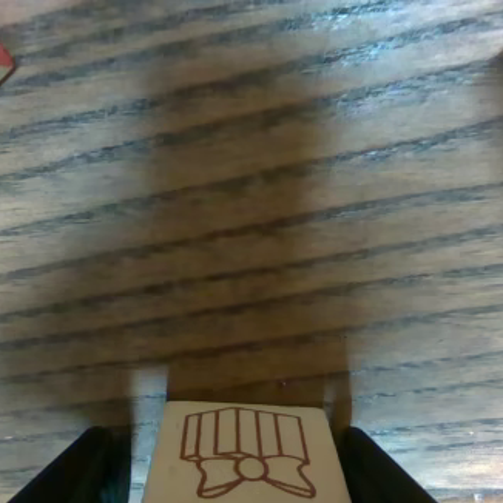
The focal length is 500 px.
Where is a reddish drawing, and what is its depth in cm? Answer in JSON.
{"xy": [241, 442], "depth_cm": 8.4}
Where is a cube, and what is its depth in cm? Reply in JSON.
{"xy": [246, 491], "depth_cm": 7.3}
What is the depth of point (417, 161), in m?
0.080
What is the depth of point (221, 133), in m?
0.080
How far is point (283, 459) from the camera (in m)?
0.080
